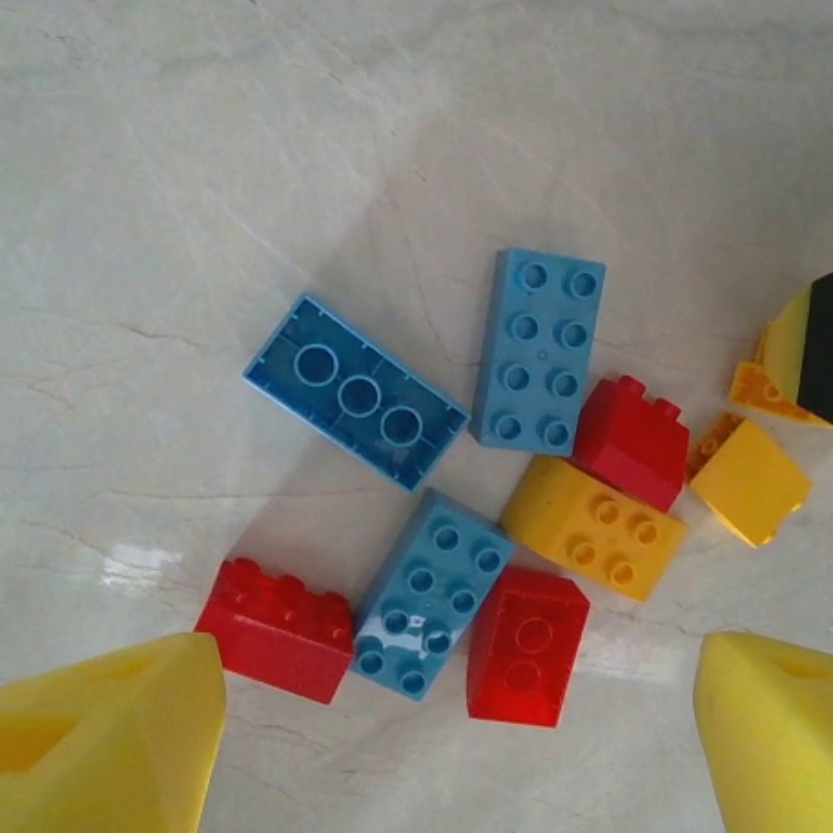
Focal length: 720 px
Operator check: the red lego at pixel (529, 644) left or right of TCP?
Right.
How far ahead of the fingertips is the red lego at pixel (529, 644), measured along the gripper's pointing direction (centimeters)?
11.3 cm.
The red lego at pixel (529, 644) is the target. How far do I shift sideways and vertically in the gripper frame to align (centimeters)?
2.5 cm right and 10.8 cm down.
